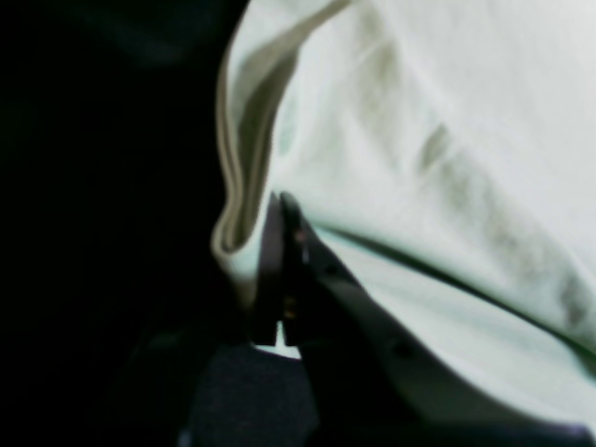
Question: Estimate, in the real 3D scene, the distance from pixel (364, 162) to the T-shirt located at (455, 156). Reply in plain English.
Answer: The distance separating pixel (364, 162) and the T-shirt located at (455, 156) is roughly 42mm.

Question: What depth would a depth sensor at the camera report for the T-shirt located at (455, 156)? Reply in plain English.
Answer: Relative to the camera, the T-shirt located at (455, 156) sits at a depth of 158mm.

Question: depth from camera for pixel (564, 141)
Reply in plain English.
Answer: The distance between the lens and pixel (564, 141) is 194mm.

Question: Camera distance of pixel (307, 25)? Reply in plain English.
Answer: The distance from the camera to pixel (307, 25) is 144mm.

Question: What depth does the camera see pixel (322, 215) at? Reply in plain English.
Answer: The camera is separated from pixel (322, 215) by 135mm.

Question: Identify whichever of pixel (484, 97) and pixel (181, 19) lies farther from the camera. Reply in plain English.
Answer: For pixel (484, 97) versus pixel (181, 19), the deeper object is pixel (484, 97).

